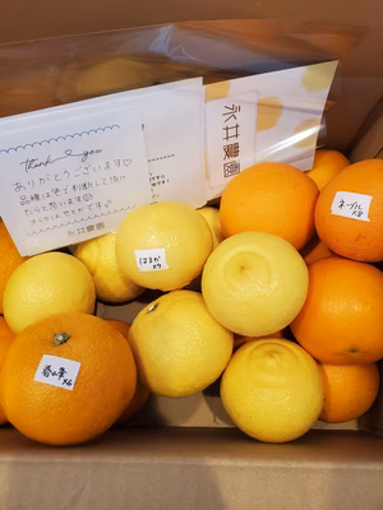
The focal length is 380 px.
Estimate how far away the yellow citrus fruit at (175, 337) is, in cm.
29.0
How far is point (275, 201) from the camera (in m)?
0.283
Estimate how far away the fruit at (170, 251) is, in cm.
29.7
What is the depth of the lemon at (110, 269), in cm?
37.8
